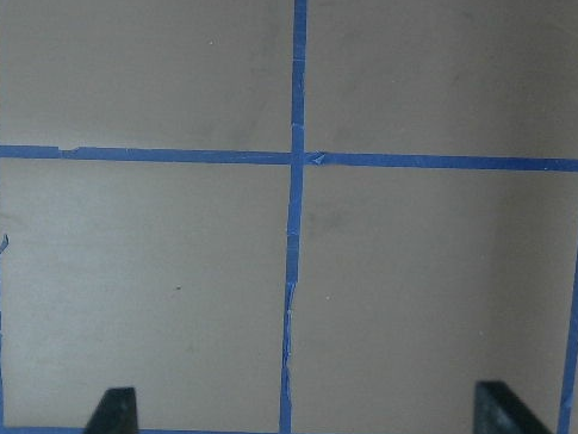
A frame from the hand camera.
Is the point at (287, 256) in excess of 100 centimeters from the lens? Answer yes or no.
No.
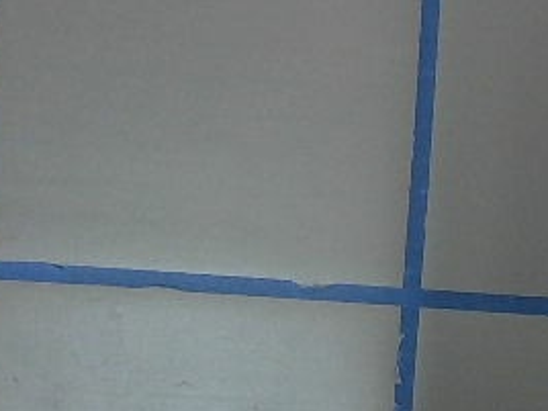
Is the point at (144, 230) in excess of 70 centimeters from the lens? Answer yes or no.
No.
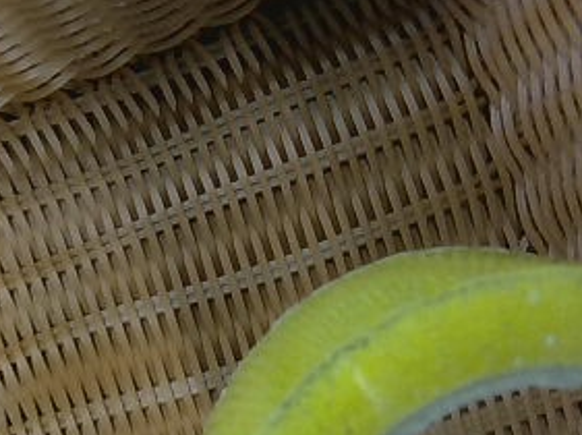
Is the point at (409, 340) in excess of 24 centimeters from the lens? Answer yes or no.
No.
